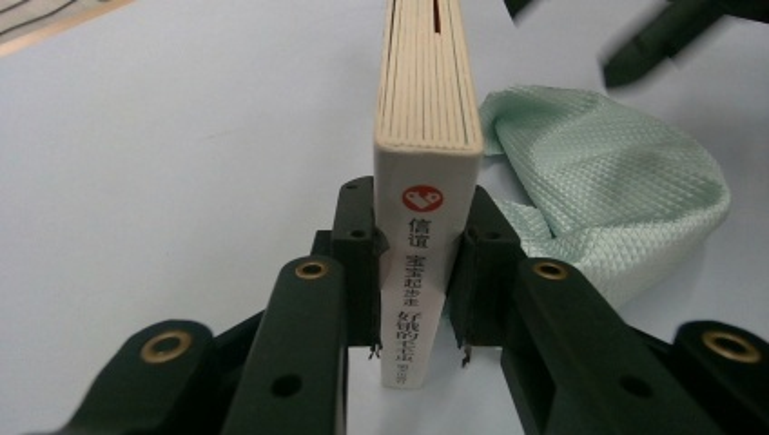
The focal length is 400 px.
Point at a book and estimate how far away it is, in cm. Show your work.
Position in the image: (428, 138)
Opposite edges: (376, 193), (472, 193)
Size in pixels = 472 − 376 = 96 px
Real size ≈ 1.8 cm
Depth = focal length × real size / size in pixels = 400 × 1.8 / 96 = 7.5 cm
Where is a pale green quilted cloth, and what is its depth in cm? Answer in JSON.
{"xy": [622, 182], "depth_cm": 19.0}
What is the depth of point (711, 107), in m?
0.271
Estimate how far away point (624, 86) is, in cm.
14.7
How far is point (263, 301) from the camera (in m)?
0.180
